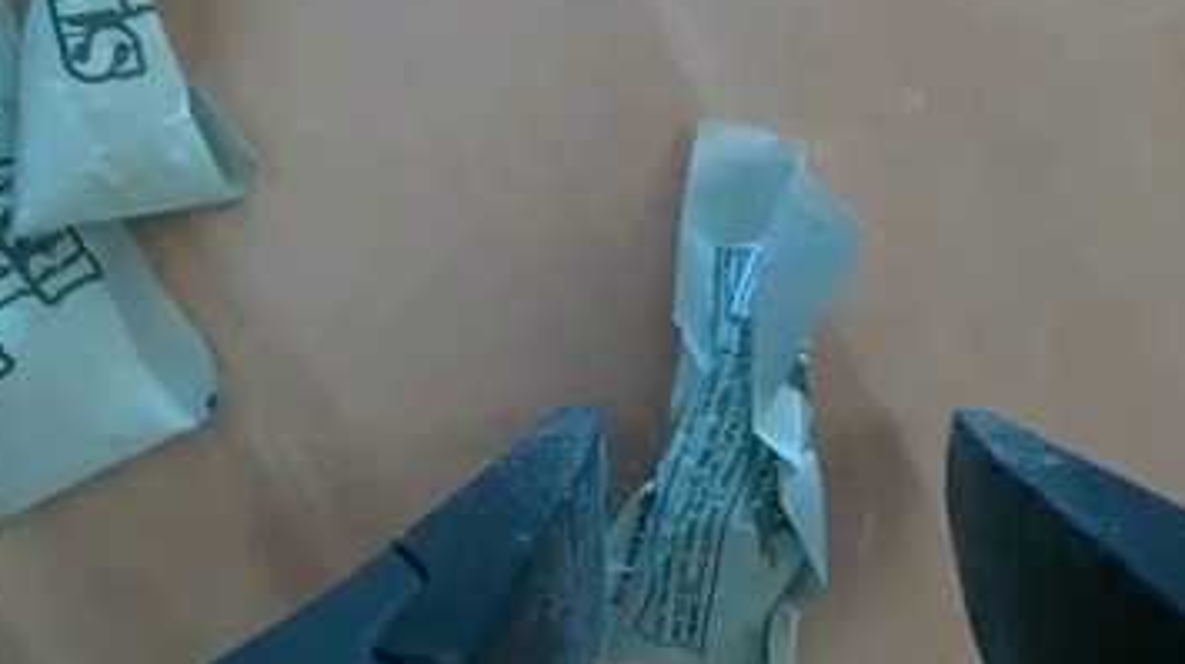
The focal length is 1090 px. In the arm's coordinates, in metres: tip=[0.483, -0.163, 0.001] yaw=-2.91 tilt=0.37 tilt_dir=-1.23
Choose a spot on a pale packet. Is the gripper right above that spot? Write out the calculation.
Pale packet: at (719, 532)
Going straight down, the gripper lands at: (791, 448)
Offset right in the image ≈ -0.007 m
Offset up in the image ≈ -0.008 m
Image right, in the arm's axes = (cos(yaw), sin(yaw)) = (cos(-2.91), sin(-2.91)) = (-0.973, -0.230)
Image up, in the arm's axes = (-sin(yaw), cos(yaw)) = (0.230, -0.973)
Move = offset right × image right + offset up × image up = -0.007 × (-0.973, -0.230) + (-0.008) × (0.230, -0.973) = (0.005, 0.009) m
Goal = tip + move = (0.483, -0.163) + (0.005, 0.009) = (0.488, -0.154) m
Length of the move = √(0.005² + 0.009²) = 0.010 m
Lined up (within 0.02 m)? 0.010 < 0.02, so yes
